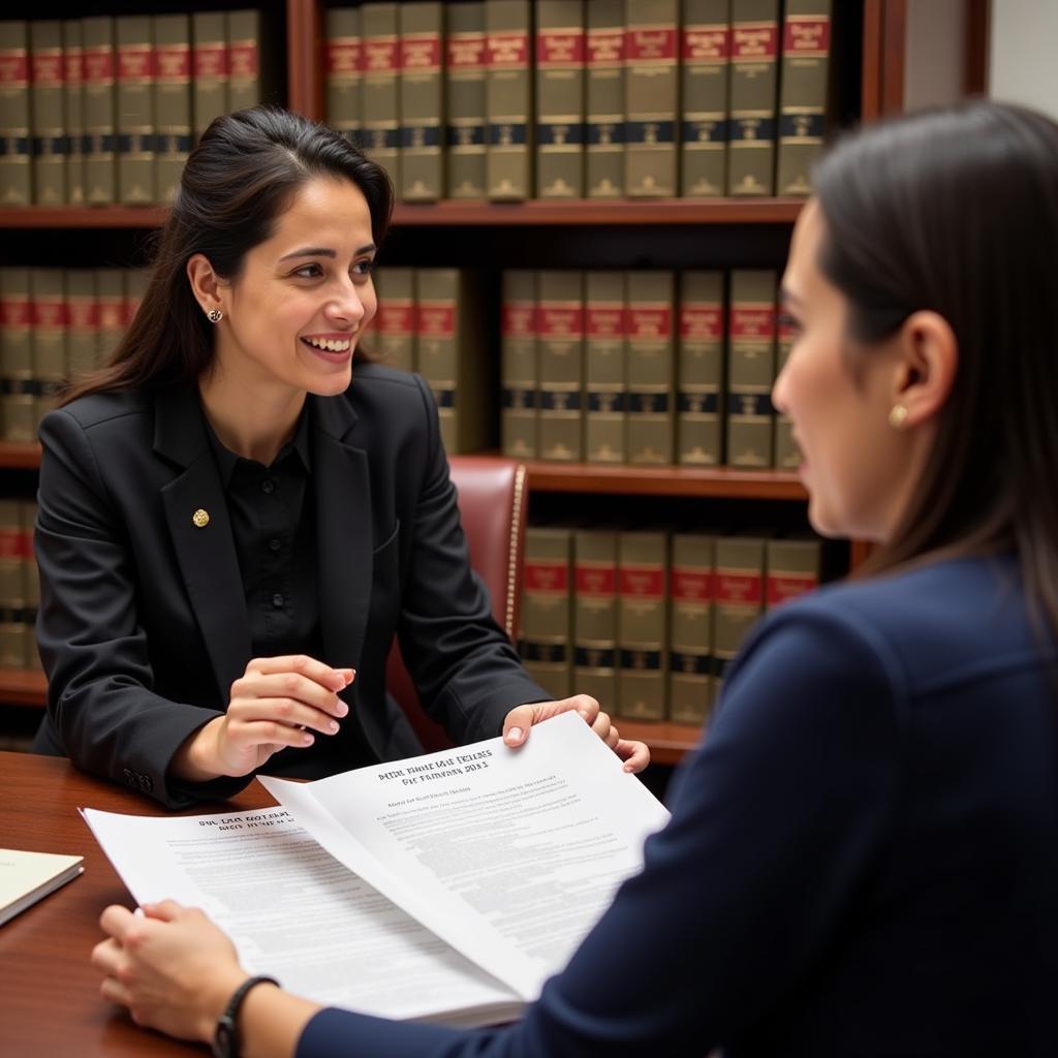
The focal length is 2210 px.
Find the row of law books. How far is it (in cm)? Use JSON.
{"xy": [650, 613], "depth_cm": 287.0}
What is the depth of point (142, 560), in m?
2.054
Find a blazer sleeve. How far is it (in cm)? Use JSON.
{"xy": [100, 628], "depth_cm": 198.1}
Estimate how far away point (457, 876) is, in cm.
160.1
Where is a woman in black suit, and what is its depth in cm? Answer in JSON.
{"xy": [262, 504], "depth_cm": 215.0}
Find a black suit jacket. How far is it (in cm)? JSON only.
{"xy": [191, 597], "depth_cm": 206.1}
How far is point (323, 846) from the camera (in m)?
1.639
